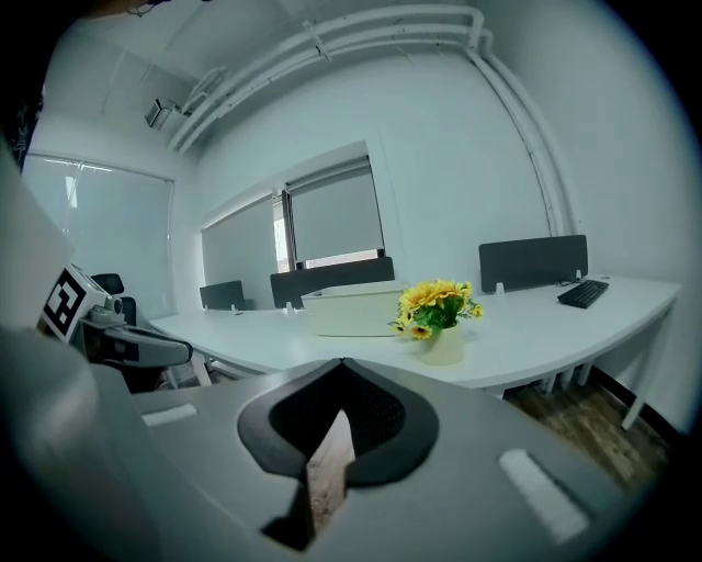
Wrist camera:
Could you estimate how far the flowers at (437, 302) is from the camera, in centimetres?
29.1 cm or so.
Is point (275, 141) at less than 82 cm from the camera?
no
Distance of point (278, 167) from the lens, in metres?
It's about 1.058 m away.
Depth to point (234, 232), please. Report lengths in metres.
1.412 m or so.
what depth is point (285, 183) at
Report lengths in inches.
Looks like 47.8 in.
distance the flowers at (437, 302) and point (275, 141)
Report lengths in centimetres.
approx 158.4 cm
